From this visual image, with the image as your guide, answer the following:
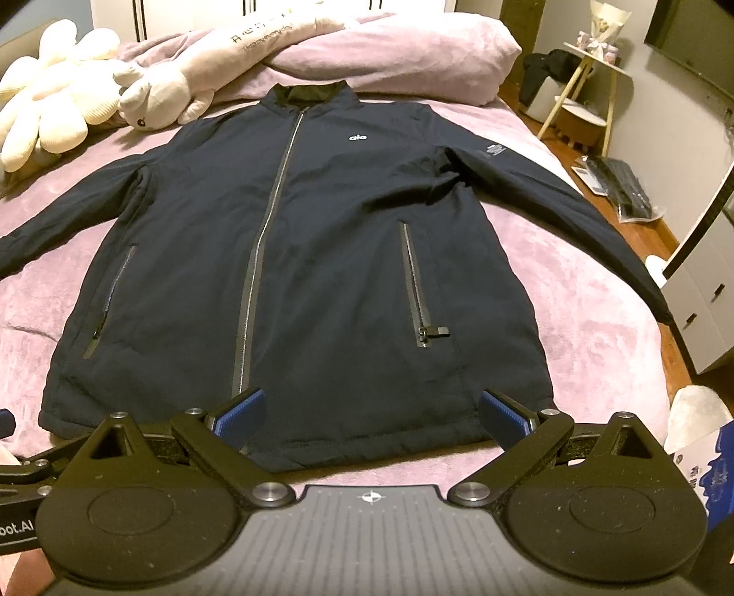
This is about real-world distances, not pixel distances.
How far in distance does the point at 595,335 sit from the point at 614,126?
219.5 centimetres

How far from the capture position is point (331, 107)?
0.591 m

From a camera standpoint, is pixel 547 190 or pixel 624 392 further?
pixel 547 190

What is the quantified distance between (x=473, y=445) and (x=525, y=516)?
9.88 inches

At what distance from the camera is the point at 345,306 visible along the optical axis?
31.9cm

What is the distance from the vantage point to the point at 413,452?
10.49 inches

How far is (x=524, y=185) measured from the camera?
1.400 feet

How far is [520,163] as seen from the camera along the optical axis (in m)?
0.506

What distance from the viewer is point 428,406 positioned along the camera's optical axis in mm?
274

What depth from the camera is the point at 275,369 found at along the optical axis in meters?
0.288

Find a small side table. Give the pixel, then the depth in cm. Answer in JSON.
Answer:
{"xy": [609, 114], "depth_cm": 149.5}

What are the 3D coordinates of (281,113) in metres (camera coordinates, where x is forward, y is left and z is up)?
(0.575, 0.176, 0.390)

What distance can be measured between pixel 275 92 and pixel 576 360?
27.95 inches

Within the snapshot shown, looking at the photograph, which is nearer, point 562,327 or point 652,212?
point 562,327

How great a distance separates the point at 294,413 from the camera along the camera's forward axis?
0.270m

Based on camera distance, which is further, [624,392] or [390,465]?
[624,392]

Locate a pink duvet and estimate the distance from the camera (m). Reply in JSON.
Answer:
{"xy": [403, 55], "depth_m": 0.621}

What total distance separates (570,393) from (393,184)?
1.077 feet

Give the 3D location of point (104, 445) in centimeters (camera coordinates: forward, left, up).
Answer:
(6.3, 6.8, -3.4)
